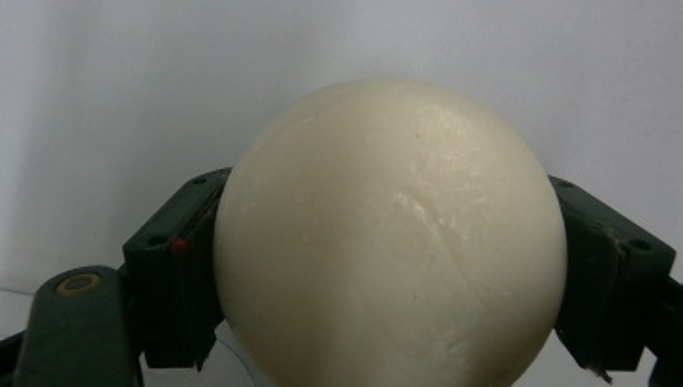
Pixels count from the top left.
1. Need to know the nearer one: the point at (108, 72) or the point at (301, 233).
The point at (301, 233)
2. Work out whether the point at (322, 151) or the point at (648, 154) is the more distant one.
The point at (648, 154)
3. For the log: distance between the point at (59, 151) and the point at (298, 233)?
7.9 cm
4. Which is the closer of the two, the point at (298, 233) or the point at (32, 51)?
The point at (298, 233)
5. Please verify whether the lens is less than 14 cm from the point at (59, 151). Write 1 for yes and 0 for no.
1
